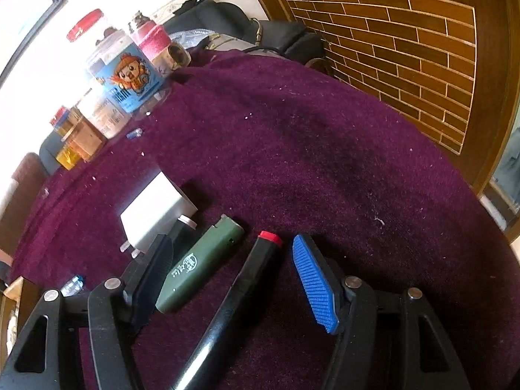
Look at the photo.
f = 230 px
1. How wide does the hand have to open to take the green lighter at (191, 273)?
2.0 centimeters
2. The green lighter at (191, 273) is how far from the camera?
13.1 centimeters
3. If I'm looking through this camera, how far away is the purple cloth at (277, 146)?
17.5 centimeters
